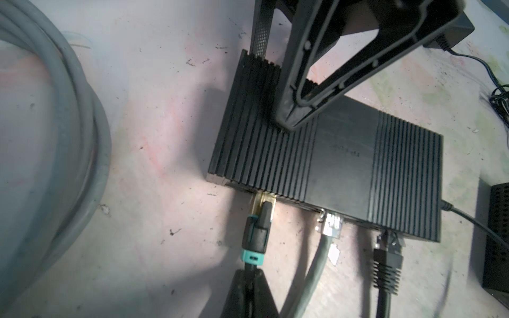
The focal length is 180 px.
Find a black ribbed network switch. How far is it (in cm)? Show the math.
Pixel: (358, 164)
Edges: (322, 208), (354, 100)
Size in the image = sqrt((354 - 322)^2 + (208 - 100)^2) = 113 px
True size ≈ 7.6 cm
Depth = focal length * true size / size in the image = 180 * 7.6 / 113 = 12.1 cm
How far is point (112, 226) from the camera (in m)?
0.091
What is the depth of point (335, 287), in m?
0.112
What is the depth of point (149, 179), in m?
0.102
